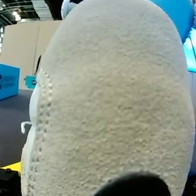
1. Please compare the white shoe @ [111, 109] and the spot at pixel [2, 88] and say which is nearer to the camera.
white shoe @ [111, 109]
2. From where the camera stands, is the spot at pixel [132, 109] or the spot at pixel [4, 158] closer?
spot at pixel [132, 109]
3. Tell me the distance between the camera and the spot at pixel [2, 156]. Give it in m. Leave out the unit.
0.140
4. The spot at pixel [14, 2] is further than the spot at pixel [120, 157] by how much? Give it in m. Leave out the unit.
4.002
5. How far is the white shoe @ [111, 109] located from the spot at pixel [2, 156]? Give it in m. Leave out the unit.
0.164
6. Is the separation between the spot at pixel [146, 121] and the camera under 0.024 meters?
no
